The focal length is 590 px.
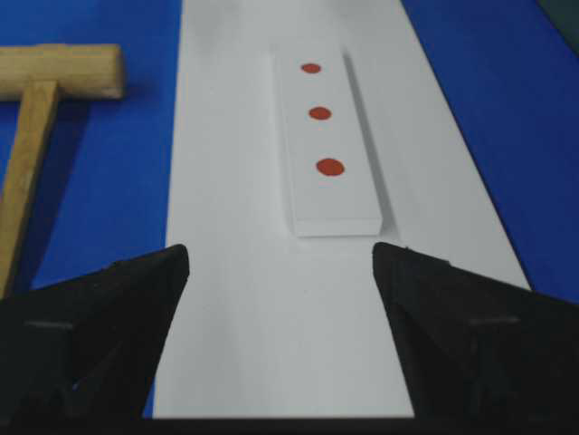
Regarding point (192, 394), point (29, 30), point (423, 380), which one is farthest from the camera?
point (29, 30)

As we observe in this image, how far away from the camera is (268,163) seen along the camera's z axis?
16.39 inches

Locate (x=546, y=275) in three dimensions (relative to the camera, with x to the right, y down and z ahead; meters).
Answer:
(0.162, 0.031, 0.364)

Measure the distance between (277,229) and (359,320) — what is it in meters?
0.082

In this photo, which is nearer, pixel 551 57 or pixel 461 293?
pixel 461 293

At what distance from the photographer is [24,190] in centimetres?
37.4

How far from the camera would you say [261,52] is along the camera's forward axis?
0.511 metres

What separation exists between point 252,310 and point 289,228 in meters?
0.066

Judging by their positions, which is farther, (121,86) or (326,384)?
(121,86)

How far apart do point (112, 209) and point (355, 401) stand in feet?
0.652

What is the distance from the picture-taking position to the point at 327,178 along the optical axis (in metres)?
0.384

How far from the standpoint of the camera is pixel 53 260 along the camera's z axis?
35.5 cm

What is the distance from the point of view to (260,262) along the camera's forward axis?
35.7 cm

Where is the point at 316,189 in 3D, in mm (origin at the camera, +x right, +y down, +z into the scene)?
(20, -23, 376)

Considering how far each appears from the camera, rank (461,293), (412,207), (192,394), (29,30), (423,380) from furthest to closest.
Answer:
1. (29,30)
2. (412,207)
3. (192,394)
4. (423,380)
5. (461,293)

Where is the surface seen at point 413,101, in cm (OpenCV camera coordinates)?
(10.3, -10.0, 47.4)

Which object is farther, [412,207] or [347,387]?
[412,207]

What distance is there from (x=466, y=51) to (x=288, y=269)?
0.302 m

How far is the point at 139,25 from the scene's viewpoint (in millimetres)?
540

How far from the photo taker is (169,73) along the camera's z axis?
1.612 feet

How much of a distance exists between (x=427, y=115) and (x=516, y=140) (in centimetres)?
7.0

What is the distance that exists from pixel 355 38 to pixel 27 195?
317mm

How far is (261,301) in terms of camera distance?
0.338 m
